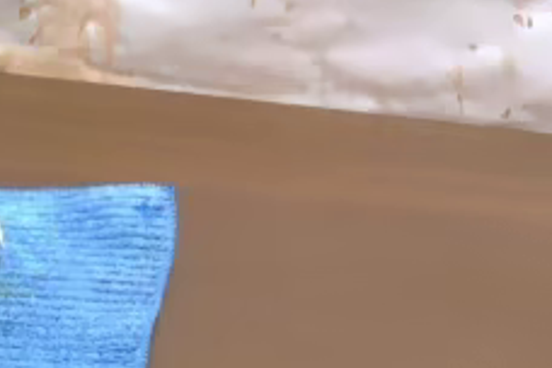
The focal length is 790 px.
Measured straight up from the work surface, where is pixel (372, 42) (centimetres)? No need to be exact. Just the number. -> 5
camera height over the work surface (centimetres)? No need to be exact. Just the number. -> 25
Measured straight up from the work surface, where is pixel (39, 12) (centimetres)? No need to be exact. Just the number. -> 5
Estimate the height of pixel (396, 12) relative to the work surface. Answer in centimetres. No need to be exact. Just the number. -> 8
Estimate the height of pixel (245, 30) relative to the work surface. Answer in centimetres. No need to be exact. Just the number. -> 5
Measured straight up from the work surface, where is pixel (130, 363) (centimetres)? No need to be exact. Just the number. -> 0
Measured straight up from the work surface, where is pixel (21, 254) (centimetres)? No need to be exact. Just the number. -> 0
